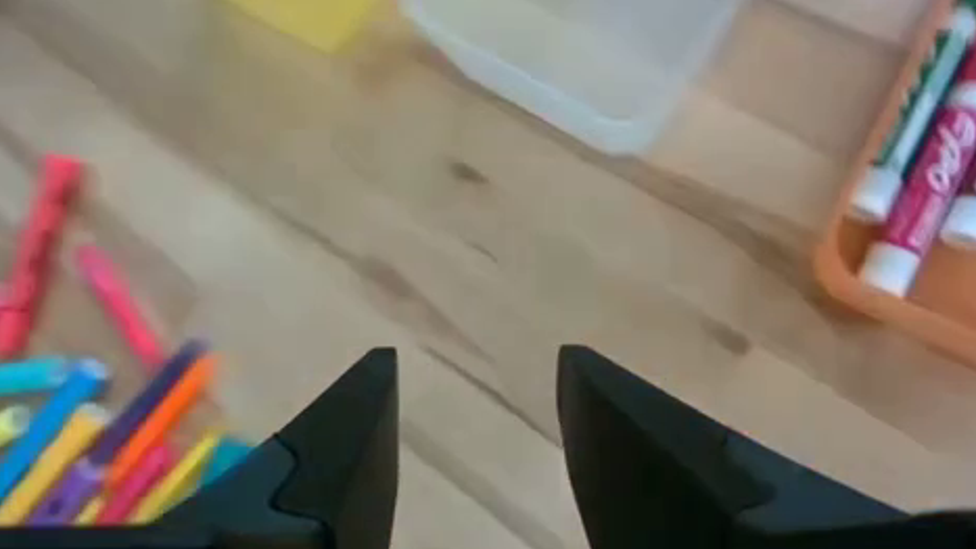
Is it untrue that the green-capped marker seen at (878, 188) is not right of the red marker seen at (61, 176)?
yes
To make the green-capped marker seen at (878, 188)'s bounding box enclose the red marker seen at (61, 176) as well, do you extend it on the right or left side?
left
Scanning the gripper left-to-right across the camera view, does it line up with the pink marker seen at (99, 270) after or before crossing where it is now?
before
